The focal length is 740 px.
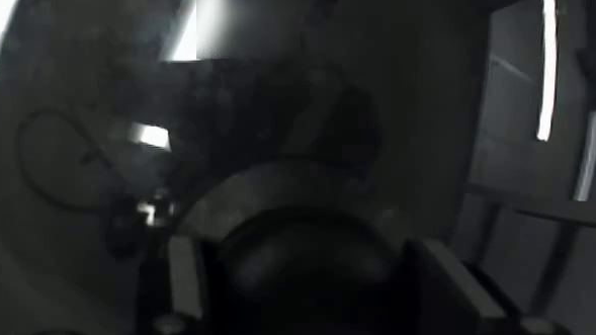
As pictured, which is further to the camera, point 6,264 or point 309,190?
point 6,264

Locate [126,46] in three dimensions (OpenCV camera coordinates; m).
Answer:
(-0.047, -0.034, 0.201)

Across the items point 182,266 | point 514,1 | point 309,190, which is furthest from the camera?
point 514,1

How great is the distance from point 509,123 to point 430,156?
0.023 meters

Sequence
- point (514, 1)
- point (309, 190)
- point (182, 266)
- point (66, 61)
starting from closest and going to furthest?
point (182, 266) < point (309, 190) < point (66, 61) < point (514, 1)

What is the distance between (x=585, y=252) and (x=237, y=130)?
108 mm

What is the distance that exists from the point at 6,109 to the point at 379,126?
10.5cm

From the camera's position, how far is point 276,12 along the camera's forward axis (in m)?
0.208

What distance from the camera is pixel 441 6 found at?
8.54 inches

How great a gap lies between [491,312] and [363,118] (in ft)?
0.293

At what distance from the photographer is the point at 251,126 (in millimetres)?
209

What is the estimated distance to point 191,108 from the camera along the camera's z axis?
0.675ft

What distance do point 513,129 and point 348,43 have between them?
0.053 m

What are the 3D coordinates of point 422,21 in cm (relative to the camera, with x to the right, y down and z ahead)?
(3.3, -4.0, 21.7)

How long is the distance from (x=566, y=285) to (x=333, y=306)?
105mm

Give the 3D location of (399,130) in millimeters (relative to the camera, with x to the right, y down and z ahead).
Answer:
(28, -10, 220)

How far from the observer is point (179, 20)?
20.2 cm

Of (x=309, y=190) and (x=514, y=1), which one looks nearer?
(x=309, y=190)

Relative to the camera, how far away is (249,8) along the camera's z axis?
0.206 meters

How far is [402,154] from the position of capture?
0.221 meters

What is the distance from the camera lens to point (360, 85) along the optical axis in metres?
0.215

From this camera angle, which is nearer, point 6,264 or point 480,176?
point 6,264

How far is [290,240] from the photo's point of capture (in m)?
0.155
